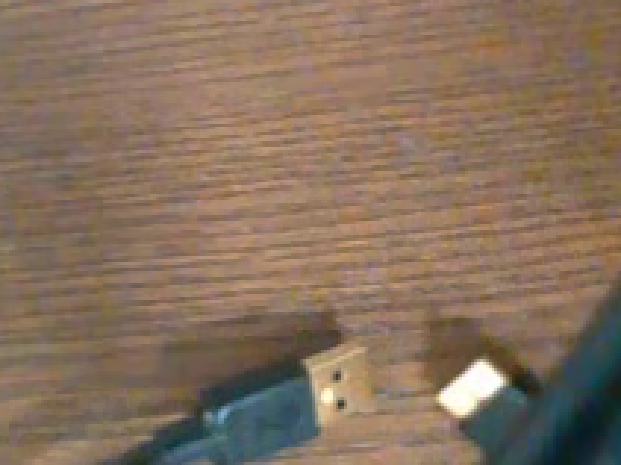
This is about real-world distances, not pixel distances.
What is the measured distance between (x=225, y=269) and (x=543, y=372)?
6.2cm

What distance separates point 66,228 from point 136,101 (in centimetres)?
3.1

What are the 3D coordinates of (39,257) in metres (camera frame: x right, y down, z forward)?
(-0.055, 0.005, 0.190)

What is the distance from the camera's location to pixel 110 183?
0.20 metres

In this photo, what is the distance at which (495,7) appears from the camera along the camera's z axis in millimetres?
214

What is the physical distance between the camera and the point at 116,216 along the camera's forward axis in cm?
19.4

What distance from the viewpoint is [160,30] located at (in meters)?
0.20

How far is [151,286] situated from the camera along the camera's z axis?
0.19 meters

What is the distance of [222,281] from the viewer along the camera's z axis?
0.631 feet

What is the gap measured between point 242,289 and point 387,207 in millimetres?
33

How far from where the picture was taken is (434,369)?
0.631 ft

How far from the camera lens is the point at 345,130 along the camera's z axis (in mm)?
203

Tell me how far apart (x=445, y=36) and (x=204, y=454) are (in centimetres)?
10.0

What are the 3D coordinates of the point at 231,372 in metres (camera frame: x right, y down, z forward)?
(-0.016, 0.027, 0.188)

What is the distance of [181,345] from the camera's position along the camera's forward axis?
18.8cm

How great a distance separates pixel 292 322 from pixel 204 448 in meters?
0.03

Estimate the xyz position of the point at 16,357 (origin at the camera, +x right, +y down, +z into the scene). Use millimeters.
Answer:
(-58, 25, 184)

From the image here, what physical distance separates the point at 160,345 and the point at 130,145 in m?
0.04
